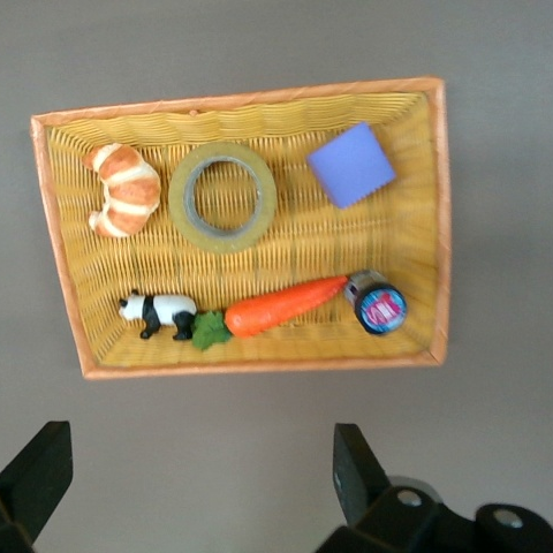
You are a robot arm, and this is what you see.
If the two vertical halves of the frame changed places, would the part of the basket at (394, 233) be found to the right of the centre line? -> no
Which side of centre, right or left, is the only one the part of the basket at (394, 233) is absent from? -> left
